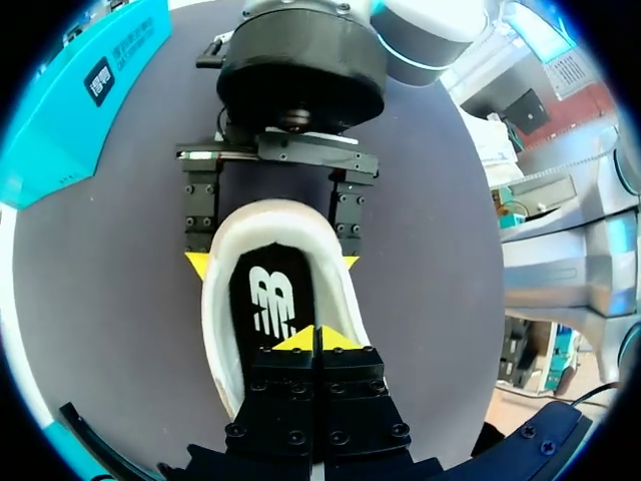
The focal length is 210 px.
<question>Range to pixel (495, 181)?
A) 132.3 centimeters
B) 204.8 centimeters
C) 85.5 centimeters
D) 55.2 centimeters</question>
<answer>C</answer>
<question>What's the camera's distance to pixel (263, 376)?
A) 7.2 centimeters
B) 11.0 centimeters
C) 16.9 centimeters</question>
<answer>A</answer>
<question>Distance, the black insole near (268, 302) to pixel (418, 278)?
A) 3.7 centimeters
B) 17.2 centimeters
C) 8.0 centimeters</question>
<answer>B</answer>
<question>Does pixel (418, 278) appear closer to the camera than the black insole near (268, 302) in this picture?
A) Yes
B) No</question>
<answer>B</answer>
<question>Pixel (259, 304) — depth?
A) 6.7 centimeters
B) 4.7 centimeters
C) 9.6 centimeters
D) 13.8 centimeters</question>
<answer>D</answer>
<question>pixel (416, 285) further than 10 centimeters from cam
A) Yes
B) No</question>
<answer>A</answer>
